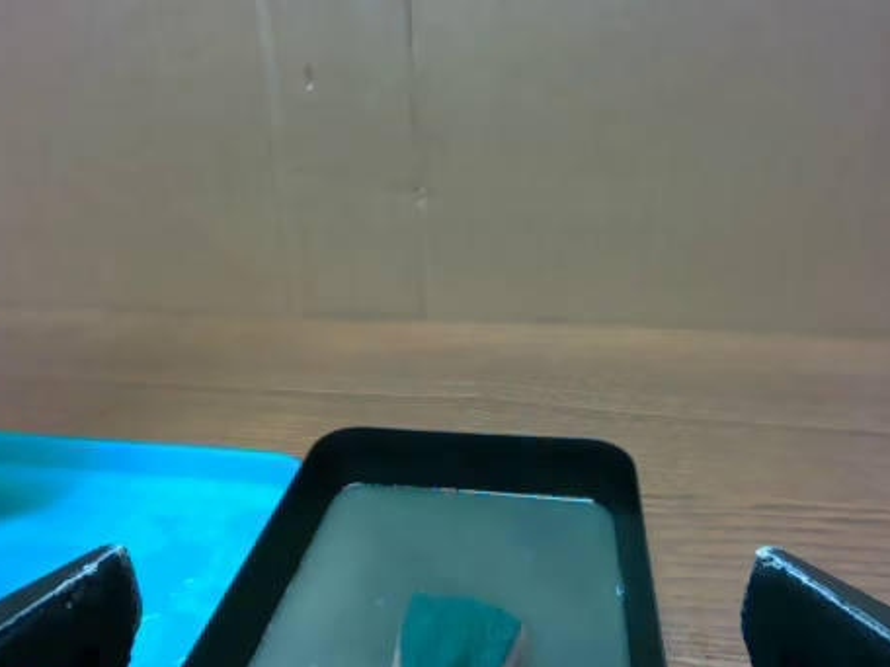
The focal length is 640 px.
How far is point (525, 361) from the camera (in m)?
0.56
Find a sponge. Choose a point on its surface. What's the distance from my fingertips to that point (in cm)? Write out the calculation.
Where the fingertips would meet: pixel (436, 580), depth ≈ 9.5 cm
Sponge: pixel (457, 662), depth ≈ 25.8 cm
Ahead = object depth − fingertip depth = 25.8 − 9.5 = 16.3 cm
Right of the fingertips ≈ 0.9 cm
Down from the fingertips ≈ 9.4 cm
Straight-line distance = √(ahead² + right² + down²) = √(16.3² + 0.9² + 9.4²) = 18.8 cm
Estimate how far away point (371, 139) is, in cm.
59.1
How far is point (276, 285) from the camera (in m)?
0.67
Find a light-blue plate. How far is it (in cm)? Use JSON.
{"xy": [41, 498], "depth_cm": 41.1}
